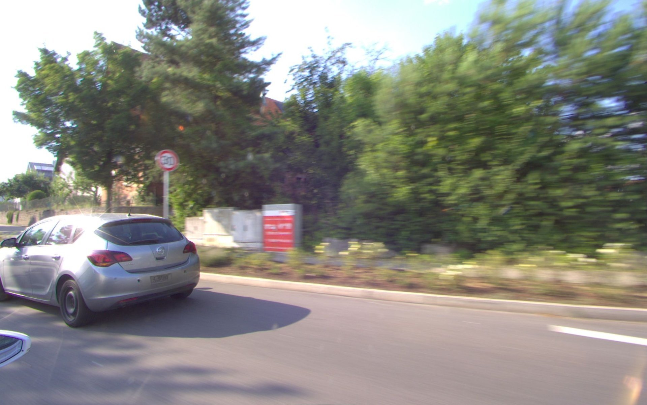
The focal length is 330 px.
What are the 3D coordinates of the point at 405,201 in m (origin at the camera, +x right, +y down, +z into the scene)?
(2.21, -0.18, 8.97)

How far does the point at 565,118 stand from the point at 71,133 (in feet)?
45.9

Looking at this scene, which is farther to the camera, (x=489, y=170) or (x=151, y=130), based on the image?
(x=151, y=130)

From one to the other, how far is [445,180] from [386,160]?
67.3 inches

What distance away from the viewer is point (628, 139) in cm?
818

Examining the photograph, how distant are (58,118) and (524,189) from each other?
1357cm

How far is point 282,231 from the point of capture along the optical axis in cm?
1090

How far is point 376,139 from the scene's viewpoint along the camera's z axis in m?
9.50

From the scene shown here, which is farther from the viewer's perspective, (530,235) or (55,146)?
(55,146)

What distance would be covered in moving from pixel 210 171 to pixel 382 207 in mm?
8217

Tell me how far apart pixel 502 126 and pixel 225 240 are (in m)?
9.54

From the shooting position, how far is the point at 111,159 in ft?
36.6

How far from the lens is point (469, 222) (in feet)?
28.1

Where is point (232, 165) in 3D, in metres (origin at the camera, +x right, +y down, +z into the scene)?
(-3.36, -1.51, 12.11)

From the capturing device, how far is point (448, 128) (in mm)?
8600

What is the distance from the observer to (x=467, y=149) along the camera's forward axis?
898 cm

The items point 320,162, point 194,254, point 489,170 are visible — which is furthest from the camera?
point 320,162

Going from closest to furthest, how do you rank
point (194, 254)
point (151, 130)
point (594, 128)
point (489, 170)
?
1. point (194, 254)
2. point (594, 128)
3. point (489, 170)
4. point (151, 130)

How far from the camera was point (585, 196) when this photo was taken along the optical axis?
25.2ft

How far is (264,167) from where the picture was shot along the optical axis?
38.7 feet

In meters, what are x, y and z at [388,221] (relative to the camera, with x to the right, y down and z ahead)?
(1.85, 0.36, 9.46)

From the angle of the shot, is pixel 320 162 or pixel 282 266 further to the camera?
pixel 320 162

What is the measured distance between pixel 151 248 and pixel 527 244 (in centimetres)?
832
